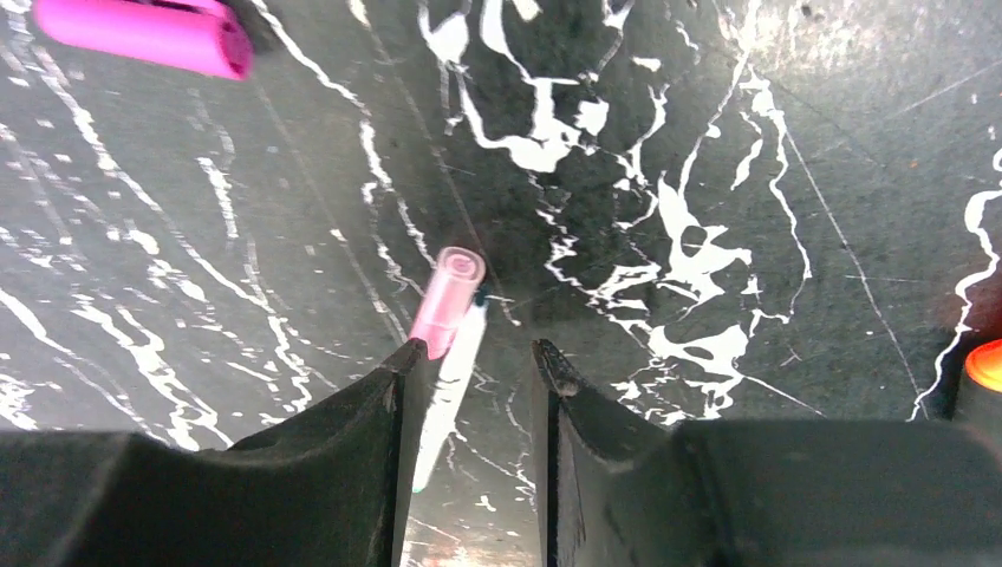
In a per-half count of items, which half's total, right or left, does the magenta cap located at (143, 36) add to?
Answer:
Left
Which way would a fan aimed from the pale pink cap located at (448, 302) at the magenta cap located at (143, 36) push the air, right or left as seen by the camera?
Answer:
Left
